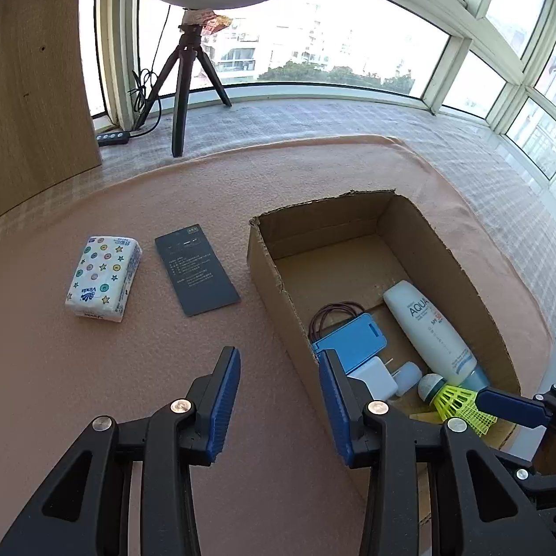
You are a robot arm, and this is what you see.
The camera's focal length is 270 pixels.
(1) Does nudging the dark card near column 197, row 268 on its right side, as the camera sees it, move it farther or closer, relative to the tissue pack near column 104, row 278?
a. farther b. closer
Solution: b
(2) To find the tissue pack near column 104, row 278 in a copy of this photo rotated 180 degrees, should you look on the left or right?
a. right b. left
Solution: a
